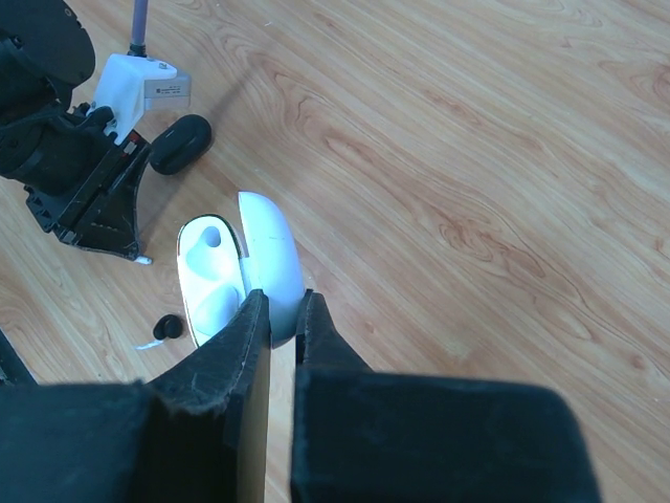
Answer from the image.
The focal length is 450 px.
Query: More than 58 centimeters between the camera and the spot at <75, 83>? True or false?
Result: false
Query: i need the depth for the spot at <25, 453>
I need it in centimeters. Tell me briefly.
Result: The camera is 2.9 centimeters from the spot at <25, 453>.
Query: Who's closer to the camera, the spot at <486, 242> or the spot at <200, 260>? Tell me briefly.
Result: The nearer one is the spot at <200, 260>.
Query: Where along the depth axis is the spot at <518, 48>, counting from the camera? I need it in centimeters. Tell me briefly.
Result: Around 37.7 centimeters.
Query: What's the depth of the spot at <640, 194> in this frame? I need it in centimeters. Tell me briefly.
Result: Its depth is about 34.0 centimeters.
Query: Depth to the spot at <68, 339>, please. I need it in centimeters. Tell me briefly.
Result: Somewhere near 41.2 centimeters.
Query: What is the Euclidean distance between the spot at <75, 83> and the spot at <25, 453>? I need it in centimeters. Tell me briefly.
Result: The distance is about 26.5 centimeters.
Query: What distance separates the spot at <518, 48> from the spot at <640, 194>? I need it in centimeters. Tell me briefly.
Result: roughly 14.7 centimeters
